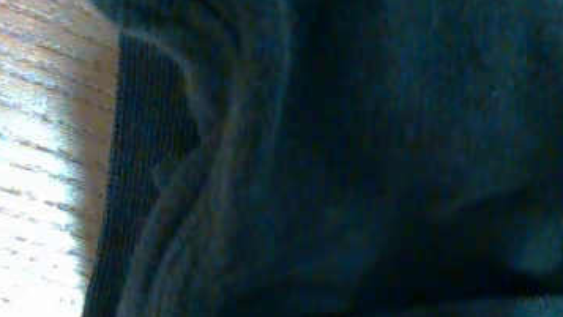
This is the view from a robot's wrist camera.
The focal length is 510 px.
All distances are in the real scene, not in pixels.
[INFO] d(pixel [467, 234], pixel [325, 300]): 2.8 cm.
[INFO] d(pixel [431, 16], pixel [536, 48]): 1.9 cm.
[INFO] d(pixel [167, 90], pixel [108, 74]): 0.9 cm.
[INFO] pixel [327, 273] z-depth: 8.8 cm.
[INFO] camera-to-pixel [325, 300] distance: 8.9 cm.
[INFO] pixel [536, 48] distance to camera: 8.3 cm.
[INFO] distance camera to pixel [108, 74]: 8.1 cm.
